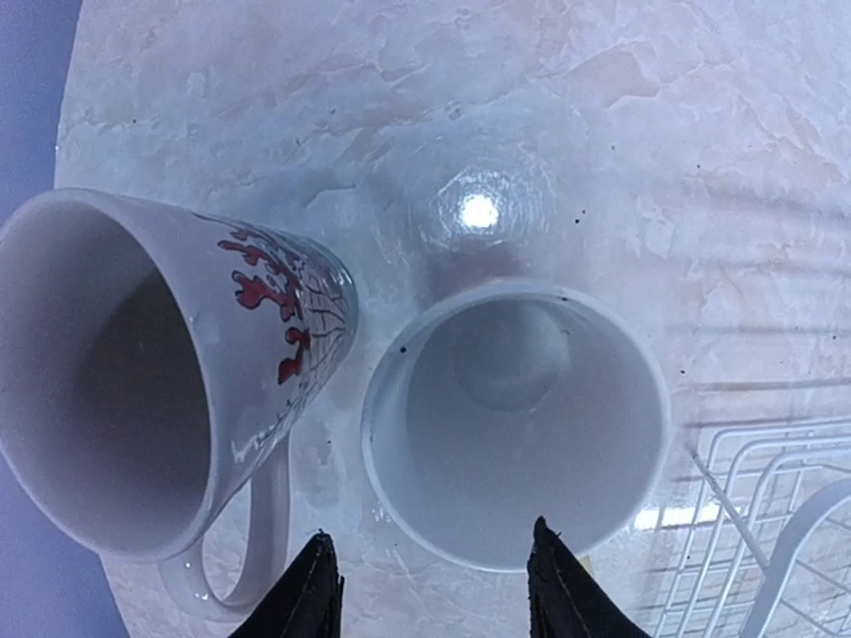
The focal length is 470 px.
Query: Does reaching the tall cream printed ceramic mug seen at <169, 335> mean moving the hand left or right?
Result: Left
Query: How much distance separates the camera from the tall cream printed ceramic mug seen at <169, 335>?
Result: 16.9 cm
